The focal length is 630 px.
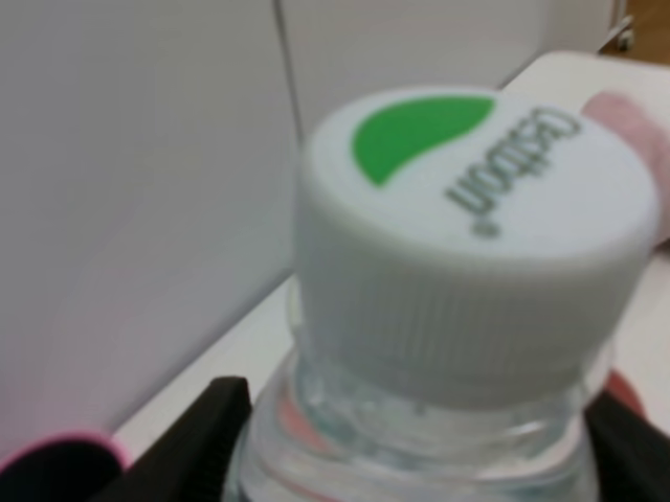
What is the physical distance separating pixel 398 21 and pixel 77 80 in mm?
285

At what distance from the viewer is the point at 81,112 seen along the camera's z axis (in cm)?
33.4

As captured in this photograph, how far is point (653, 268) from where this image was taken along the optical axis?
18.36 inches

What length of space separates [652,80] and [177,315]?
577mm

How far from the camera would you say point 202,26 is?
0.372 metres

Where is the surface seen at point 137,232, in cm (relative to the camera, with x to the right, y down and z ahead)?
(-12.0, -0.9, 39.3)

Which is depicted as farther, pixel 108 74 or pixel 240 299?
pixel 240 299

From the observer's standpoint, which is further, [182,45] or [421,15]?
[421,15]

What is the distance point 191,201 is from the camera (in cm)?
41.8

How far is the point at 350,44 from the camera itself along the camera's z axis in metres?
0.486

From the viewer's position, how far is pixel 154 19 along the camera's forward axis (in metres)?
0.346

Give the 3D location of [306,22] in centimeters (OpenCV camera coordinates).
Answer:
(-1.9, -15.4, 43.8)

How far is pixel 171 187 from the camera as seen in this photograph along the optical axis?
40.0 cm

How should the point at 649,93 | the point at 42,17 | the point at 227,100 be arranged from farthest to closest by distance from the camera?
the point at 649,93 > the point at 227,100 > the point at 42,17

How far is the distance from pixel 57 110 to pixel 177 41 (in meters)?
0.080

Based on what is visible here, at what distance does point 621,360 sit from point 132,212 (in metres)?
0.315

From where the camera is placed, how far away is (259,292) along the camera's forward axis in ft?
1.643

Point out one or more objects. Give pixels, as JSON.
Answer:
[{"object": "white-and-green cap", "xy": [471, 241]}]
